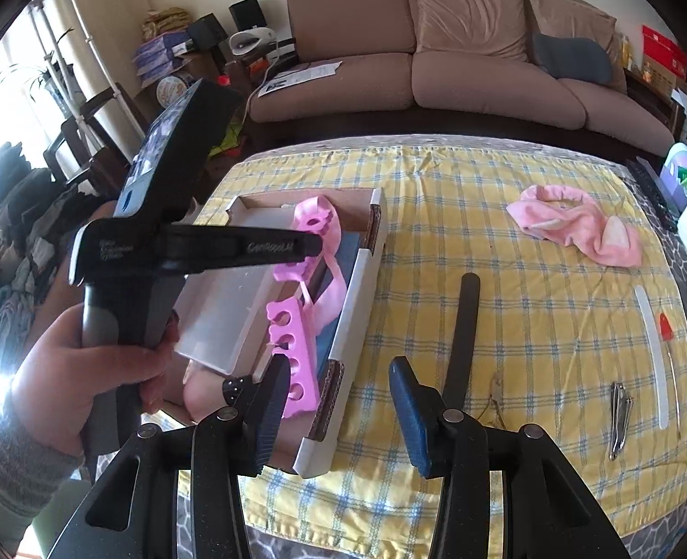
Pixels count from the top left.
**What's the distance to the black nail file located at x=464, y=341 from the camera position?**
0.219 m

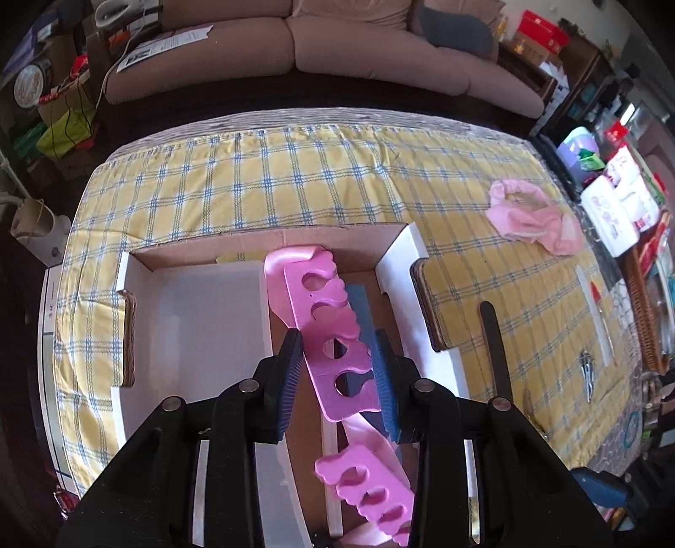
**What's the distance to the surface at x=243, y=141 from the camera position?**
0.252 m

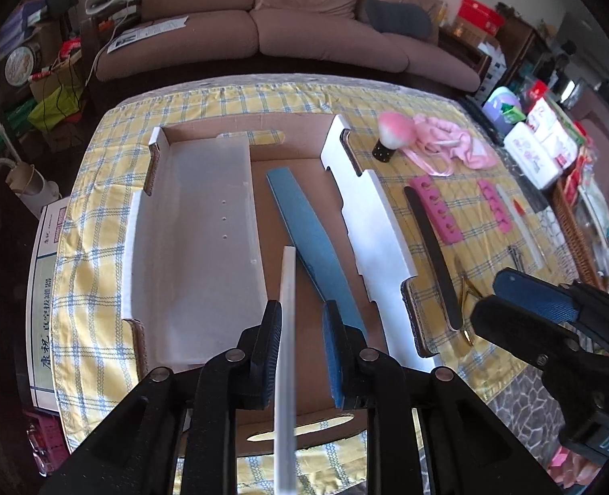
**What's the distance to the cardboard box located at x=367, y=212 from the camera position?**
0.190 m

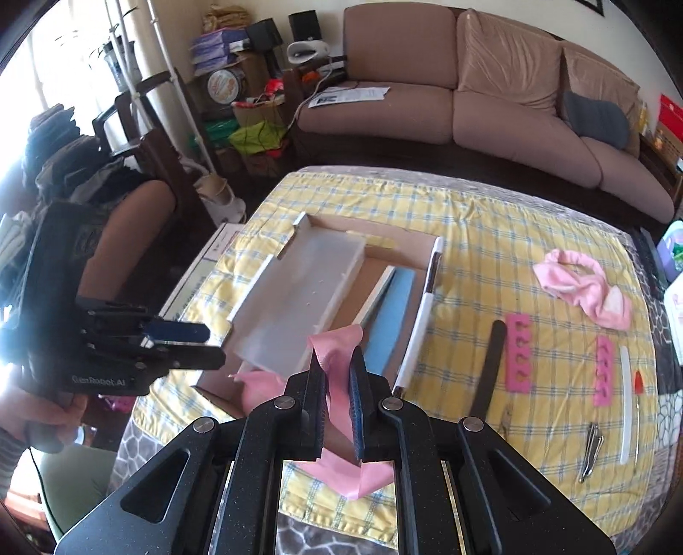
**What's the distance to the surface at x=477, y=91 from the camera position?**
0.845 m

